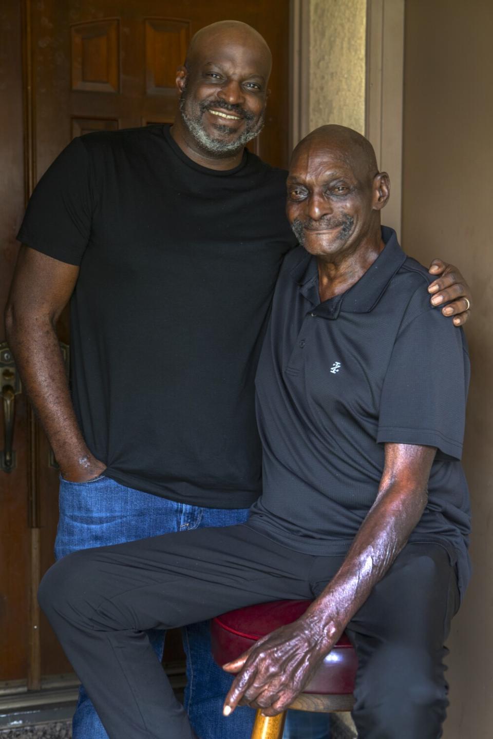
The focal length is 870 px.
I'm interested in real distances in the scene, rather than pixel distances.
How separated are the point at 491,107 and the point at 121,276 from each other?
100 cm

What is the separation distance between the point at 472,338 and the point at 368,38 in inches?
37.6

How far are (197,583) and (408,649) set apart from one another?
0.47m

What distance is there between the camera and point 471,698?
2258 millimetres

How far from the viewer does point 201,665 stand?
93.7 inches

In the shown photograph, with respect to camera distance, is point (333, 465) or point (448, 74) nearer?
point (333, 465)

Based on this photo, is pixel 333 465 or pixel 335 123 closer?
pixel 333 465

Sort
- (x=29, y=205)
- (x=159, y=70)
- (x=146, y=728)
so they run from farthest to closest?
1. (x=159, y=70)
2. (x=29, y=205)
3. (x=146, y=728)

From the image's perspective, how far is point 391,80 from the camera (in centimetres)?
253

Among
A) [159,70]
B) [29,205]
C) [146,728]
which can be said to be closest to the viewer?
[146,728]

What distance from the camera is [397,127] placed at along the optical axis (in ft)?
8.32

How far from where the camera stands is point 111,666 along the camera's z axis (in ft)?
5.55

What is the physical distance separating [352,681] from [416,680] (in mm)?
155

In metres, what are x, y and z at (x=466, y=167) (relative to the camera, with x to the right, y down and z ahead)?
(0.57, -0.52, 2.24)

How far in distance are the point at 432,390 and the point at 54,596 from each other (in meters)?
0.84

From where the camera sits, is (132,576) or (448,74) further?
(448,74)

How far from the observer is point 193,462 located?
7.05ft

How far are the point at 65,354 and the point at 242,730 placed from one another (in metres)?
1.22

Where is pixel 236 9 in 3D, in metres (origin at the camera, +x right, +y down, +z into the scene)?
(-0.03, -1.17, 2.84)

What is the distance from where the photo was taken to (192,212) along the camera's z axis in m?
2.18

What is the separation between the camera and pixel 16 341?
7.11 feet

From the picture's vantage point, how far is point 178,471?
214 centimetres

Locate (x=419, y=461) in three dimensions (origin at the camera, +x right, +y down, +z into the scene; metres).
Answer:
(0.34, 0.18, 1.70)
